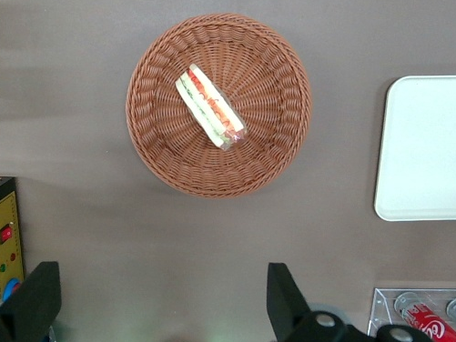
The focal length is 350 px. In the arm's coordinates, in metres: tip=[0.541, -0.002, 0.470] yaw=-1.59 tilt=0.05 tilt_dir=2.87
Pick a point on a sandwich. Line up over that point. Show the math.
Sandwich: pixel (209, 107)
Spot straight below the gripper: (187, 128)
Offset right in the image ≈ 0.035 m
Offset up in the image ≈ 0.043 m
Image right, in the arm's axes = (cos(yaw), sin(yaw)) = (cos(-1.59), sin(-1.59)) = (-0.019, -1.000)
Image up, in the arm's axes = (-sin(yaw), cos(yaw)) = (1.000, -0.019)
Move = offset right × image right + offset up × image up = 0.035 × (-0.019, -1.000) + 0.043 × (1.000, -0.019) = (0.042, -0.036) m
Target = tip + move = (0.541, -0.002) + (0.042, -0.036) = (0.583, -0.038) m
Distance to move = √(0.042² + (-0.036)²) = 0.055 m
Lined up before the move (within 0.02 m)? 0.055 ≥ 0.02, so no
